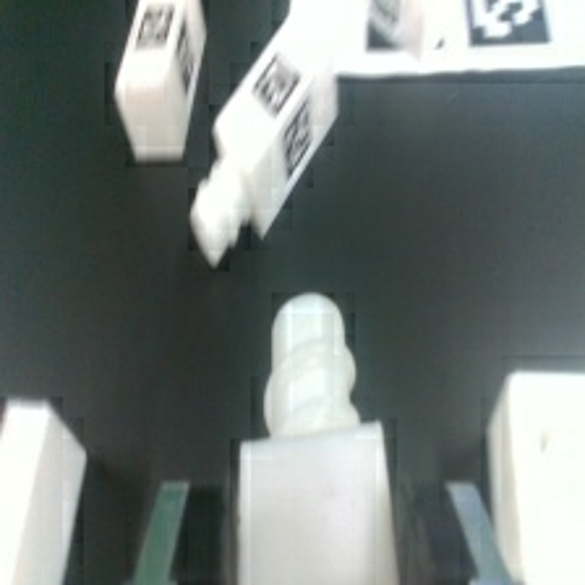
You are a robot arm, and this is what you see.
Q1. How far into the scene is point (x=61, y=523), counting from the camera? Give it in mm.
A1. About 181 millimetres

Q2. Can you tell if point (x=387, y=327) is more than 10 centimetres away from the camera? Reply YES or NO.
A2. YES

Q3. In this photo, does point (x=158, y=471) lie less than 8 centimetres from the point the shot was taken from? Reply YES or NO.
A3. NO

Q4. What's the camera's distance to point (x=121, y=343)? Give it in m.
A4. About 0.219 metres

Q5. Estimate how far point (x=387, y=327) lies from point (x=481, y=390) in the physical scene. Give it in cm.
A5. About 4.4 centimetres

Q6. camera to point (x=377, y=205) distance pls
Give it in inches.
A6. About 8.8 inches

